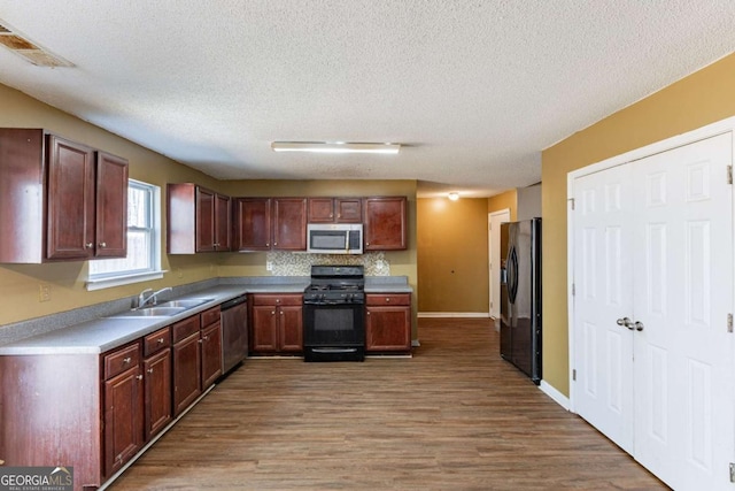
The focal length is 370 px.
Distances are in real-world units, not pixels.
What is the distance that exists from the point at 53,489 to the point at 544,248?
4.12m

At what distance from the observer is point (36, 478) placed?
2123 mm

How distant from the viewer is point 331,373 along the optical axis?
4320 mm

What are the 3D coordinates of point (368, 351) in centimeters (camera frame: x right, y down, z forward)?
(1, 137, 484)

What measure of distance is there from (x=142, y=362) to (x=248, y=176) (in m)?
3.08

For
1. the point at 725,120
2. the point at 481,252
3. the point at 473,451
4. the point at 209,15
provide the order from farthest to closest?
the point at 481,252 > the point at 473,451 > the point at 725,120 > the point at 209,15

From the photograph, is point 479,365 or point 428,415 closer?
point 428,415

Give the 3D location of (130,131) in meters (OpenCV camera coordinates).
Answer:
(-1.97, -0.95, 3.11)

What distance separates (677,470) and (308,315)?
3.63 m

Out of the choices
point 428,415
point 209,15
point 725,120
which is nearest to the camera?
point 209,15

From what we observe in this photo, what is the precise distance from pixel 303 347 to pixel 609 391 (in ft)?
10.9

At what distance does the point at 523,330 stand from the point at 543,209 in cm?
135

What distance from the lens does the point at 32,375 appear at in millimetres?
2121

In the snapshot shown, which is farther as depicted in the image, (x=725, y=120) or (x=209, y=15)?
(x=725, y=120)

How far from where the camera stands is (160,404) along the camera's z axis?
110 inches

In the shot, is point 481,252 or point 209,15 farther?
point 481,252

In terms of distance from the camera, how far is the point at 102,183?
8.35ft

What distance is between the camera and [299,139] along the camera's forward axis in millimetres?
3357

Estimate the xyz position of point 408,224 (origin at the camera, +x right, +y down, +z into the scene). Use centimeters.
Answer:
(59, -30, 540)

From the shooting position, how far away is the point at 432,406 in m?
3.38

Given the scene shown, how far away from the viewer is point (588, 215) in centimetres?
304

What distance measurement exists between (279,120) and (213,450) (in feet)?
8.10

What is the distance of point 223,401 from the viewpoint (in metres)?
3.52
